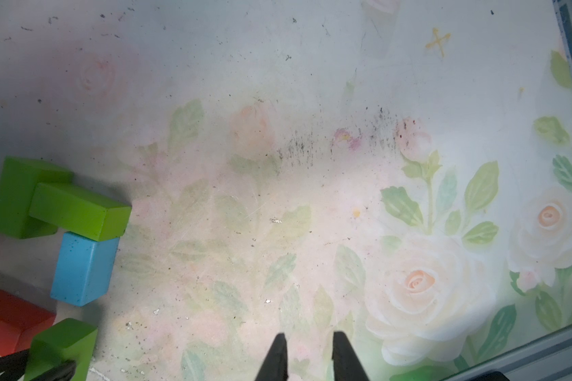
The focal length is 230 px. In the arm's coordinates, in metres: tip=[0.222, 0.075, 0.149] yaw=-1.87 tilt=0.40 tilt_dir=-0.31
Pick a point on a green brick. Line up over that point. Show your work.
Green brick: at (67, 206)
Where the gripper would land: (304, 251)
Offset right in the image ≈ -0.206 m
Offset up in the image ≈ 0.045 m
Image right, in the arm's axes = (cos(yaw), sin(yaw)) = (cos(-1.87), sin(-1.87)) = (-0.295, -0.956)
Image up, in the arm's axes = (-sin(yaw), cos(yaw)) = (0.956, -0.295)
Move = offset right × image right + offset up × image up = -0.206 × (-0.295, -0.956) + 0.045 × (0.956, -0.295) = (0.104, 0.184) m
New position = tip + move = (0.222, 0.075) + (0.104, 0.184) = (0.326, 0.259) m
Distance to move = √(0.104² + 0.184²) = 0.211 m
Lined up before the move (within 0.02 m)? 0.211 ≥ 0.02, so no
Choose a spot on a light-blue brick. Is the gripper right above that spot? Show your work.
Light-blue brick: at (85, 259)
Where the gripper would land: (304, 251)
Offset right in the image ≈ -0.195 m
Offset up in the image ≈ 0.001 m
Image right, in the arm's axes = (cos(yaw), sin(yaw)) = (cos(-1.87), sin(-1.87)) = (-0.295, -0.956)
Image up, in the arm's axes = (-sin(yaw), cos(yaw)) = (0.956, -0.295)
Move = offset right × image right + offset up × image up = -0.195 × (-0.295, -0.956) + 0.001 × (0.956, -0.295) = (0.058, 0.186) m
New position = tip + move = (0.222, 0.075) + (0.058, 0.186) = (0.280, 0.261) m
Distance to move = √(0.058² + 0.186²) = 0.195 m
Lined up (within 0.02 m)? 0.195 ≥ 0.02, so no
